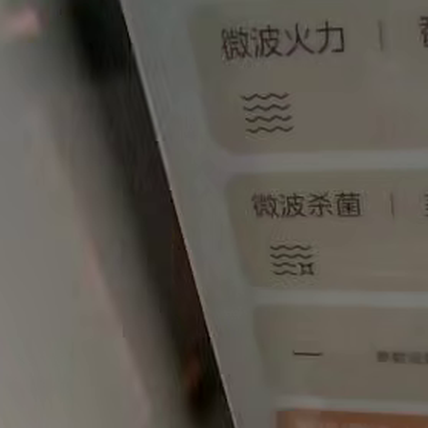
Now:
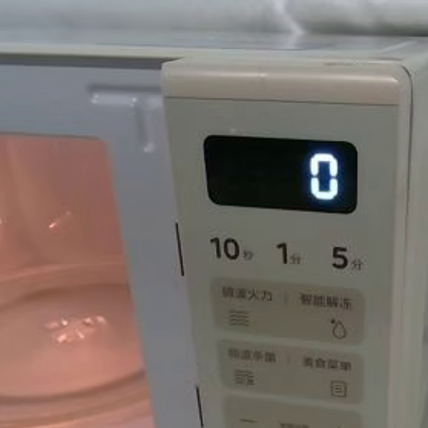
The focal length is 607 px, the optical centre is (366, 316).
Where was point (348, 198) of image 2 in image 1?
out of view
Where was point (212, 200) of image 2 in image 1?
out of view
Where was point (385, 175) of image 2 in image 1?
out of view
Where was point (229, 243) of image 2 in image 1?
out of view
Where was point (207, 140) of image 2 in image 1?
out of view
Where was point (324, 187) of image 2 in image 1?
out of view
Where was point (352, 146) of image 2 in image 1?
out of view
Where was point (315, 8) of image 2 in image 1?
out of view
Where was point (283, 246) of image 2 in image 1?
out of view
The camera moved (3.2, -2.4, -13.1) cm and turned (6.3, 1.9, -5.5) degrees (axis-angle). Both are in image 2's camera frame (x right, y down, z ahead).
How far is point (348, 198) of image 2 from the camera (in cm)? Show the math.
Match in image 1: out of view, so can't triangulate
Depth ≈ 20.1 cm
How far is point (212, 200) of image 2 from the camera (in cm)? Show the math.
Match in image 1: out of view, so can't triangulate
Depth ≈ 21.1 cm
